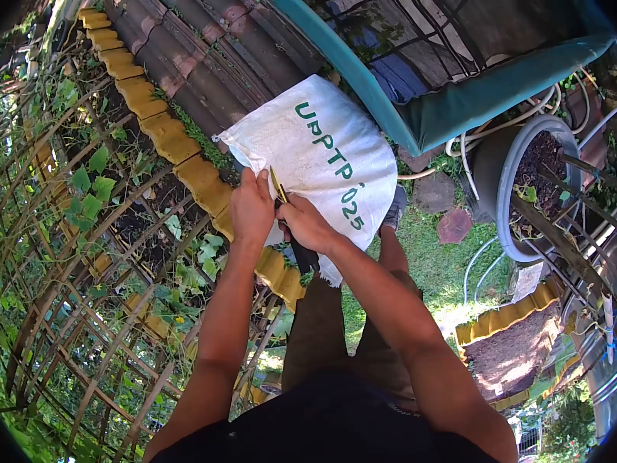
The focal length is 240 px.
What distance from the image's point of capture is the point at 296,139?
437mm

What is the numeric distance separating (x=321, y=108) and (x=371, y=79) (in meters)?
0.17

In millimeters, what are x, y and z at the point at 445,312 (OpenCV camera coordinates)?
(941, 558, 1362)

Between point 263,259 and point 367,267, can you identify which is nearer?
point 367,267

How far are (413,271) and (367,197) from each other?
32.32 inches

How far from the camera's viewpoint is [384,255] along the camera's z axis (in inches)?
32.77

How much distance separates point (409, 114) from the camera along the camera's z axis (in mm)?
519

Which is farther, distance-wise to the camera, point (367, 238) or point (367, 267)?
point (367, 238)

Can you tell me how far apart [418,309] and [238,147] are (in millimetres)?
408

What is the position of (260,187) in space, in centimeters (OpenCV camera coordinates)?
(-8.0, -7.2, 38.3)

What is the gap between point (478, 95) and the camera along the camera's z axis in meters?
0.38

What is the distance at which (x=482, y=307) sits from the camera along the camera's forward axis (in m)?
1.28

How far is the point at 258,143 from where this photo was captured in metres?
0.39

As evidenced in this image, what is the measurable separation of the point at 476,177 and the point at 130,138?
68.32 inches

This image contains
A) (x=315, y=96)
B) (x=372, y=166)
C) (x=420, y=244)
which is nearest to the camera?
(x=315, y=96)

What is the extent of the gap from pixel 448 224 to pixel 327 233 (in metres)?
0.86

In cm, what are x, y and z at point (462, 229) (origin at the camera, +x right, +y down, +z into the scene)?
(74.4, -0.5, 97.2)

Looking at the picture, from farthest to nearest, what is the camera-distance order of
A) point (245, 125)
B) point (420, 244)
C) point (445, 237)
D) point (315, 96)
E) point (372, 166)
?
point (420, 244), point (445, 237), point (372, 166), point (315, 96), point (245, 125)

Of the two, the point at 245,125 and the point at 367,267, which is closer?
the point at 367,267

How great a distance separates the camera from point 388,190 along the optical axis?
660 mm

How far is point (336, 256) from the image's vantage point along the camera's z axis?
370 millimetres

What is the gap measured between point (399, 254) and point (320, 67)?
0.76 meters

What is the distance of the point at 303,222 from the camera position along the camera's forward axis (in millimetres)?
371
